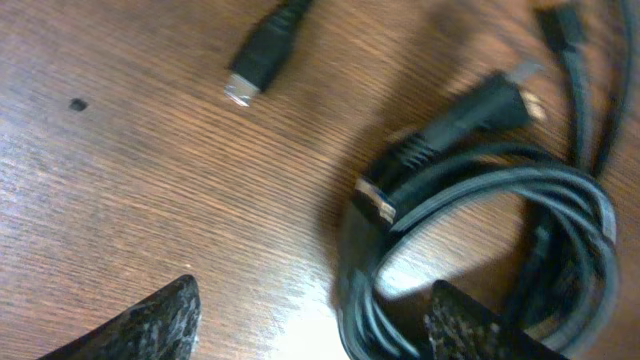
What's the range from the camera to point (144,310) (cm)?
7.1 cm.
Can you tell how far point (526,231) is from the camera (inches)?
6.4 in.
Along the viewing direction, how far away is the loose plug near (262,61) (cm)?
11.7 cm.
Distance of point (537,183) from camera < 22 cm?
Yep.
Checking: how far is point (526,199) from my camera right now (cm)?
15.8 cm.
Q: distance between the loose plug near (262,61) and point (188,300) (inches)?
3.3 in.
